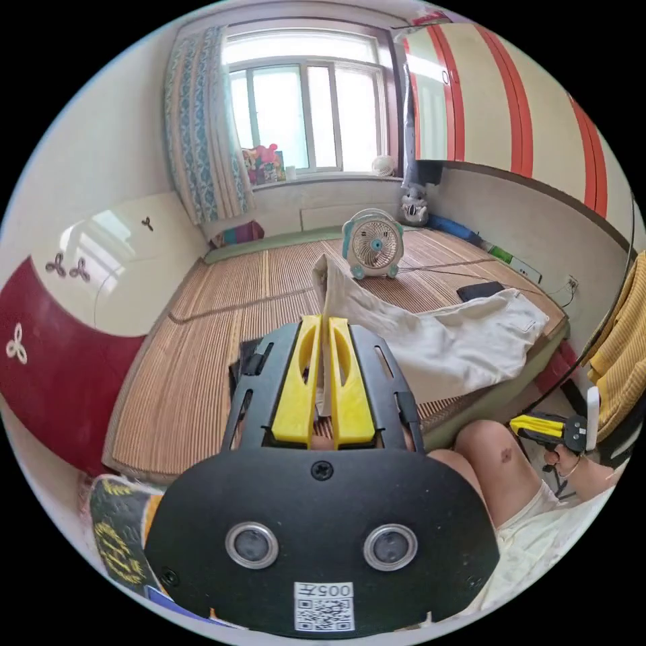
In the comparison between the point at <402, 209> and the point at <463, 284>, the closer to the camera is the point at <463, 284>.
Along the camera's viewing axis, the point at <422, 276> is 96 cm out.
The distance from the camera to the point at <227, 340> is 71 cm.
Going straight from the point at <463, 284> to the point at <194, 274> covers 175 cm.
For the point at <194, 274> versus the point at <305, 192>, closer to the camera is the point at <194, 274>.
